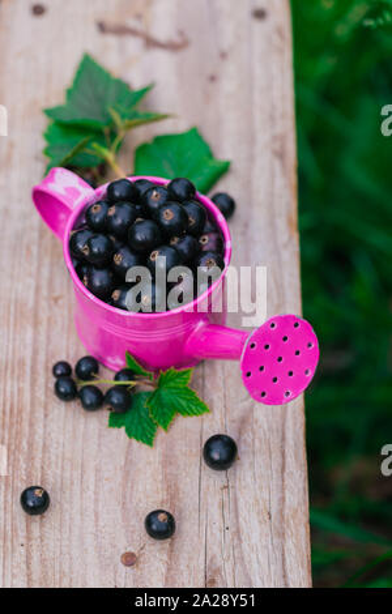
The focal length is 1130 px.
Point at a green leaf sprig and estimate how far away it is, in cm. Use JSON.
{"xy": [156, 401], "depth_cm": 37.9}
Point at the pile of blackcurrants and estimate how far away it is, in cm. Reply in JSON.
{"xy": [148, 243], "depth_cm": 34.5}
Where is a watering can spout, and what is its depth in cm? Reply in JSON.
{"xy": [264, 355], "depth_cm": 34.7}
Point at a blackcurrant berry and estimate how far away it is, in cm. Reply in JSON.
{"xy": [220, 452], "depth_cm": 37.3}
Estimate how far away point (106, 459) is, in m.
0.38
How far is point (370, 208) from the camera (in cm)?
56.6
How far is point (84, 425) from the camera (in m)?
0.38
